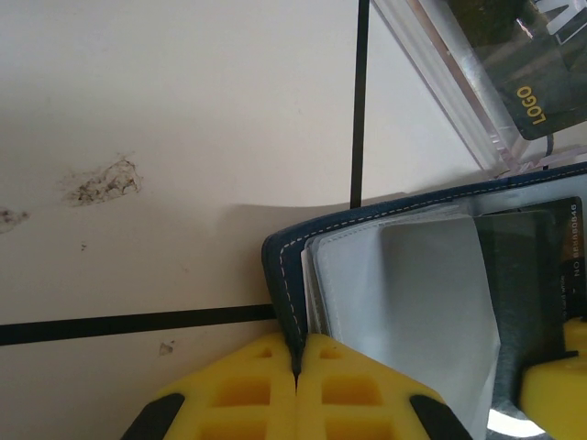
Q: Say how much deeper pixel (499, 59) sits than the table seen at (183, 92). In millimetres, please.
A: 33 mm
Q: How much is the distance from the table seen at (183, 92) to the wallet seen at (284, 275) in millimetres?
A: 48 mm
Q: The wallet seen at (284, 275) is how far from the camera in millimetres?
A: 82 mm
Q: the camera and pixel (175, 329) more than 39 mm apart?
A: yes
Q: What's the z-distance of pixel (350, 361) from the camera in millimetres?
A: 76 mm
